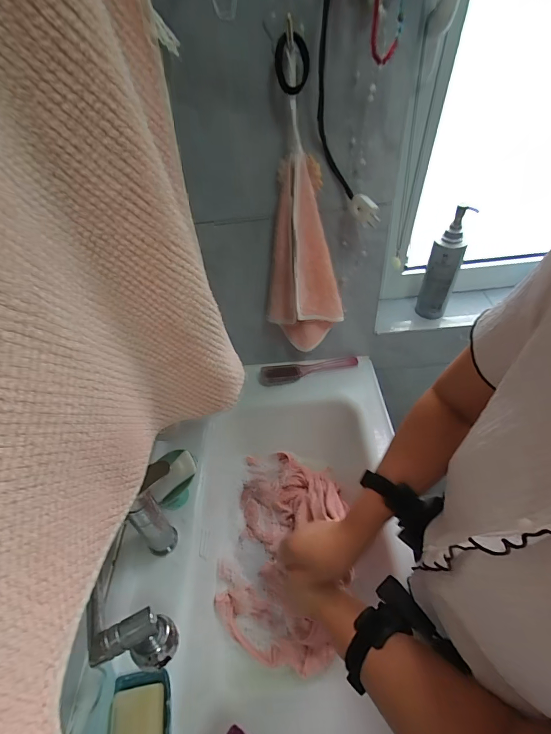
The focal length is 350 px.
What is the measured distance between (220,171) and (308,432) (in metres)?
0.537

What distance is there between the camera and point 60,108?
0.221 meters

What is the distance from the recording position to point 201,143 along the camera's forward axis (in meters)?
0.540

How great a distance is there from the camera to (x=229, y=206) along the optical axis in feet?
2.033

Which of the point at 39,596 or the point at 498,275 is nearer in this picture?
the point at 39,596

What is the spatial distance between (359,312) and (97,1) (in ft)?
2.071

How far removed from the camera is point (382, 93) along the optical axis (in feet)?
1.719

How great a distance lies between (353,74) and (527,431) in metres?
0.508

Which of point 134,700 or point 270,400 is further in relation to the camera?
point 270,400

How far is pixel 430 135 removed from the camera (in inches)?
23.36

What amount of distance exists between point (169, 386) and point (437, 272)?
622mm

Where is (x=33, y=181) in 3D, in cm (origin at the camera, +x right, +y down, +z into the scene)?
(-14.6, -11.0, 21.8)

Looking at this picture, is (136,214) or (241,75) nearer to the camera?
(136,214)

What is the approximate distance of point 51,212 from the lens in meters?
0.231

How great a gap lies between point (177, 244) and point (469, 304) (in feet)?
2.767

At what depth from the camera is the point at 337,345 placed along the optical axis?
2.684ft

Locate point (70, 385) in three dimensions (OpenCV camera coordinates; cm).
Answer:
(-13.6, 1.3, 23.1)

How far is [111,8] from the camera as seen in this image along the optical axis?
0.261 meters

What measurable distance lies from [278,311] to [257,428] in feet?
0.911

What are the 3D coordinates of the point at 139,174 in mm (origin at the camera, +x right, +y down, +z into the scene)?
(-96, -134, 255)

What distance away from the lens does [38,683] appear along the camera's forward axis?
0.170 metres

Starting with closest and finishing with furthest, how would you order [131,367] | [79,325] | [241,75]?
[79,325] → [131,367] → [241,75]

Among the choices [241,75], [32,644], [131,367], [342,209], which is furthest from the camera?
[342,209]
